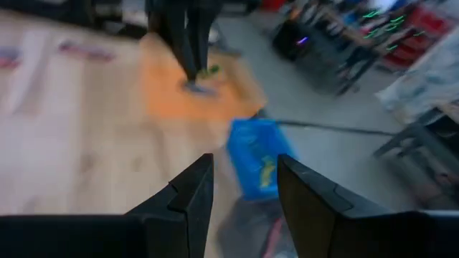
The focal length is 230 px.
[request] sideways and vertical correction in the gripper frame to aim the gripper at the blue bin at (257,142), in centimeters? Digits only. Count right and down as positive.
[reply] [+5.1, +15.2]
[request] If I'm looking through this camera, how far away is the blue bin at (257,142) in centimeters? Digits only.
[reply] 50.4
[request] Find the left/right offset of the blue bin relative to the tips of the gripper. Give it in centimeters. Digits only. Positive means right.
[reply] +5.1
